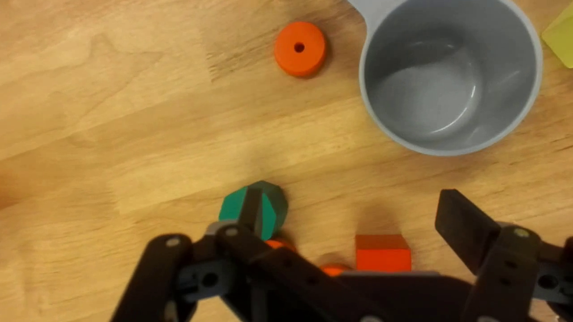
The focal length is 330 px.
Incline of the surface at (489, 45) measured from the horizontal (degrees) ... 83 degrees
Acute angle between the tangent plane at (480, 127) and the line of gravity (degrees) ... 6 degrees
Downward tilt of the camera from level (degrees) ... 78 degrees
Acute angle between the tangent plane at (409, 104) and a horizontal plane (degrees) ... 0 degrees
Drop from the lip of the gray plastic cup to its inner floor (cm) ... 6 cm
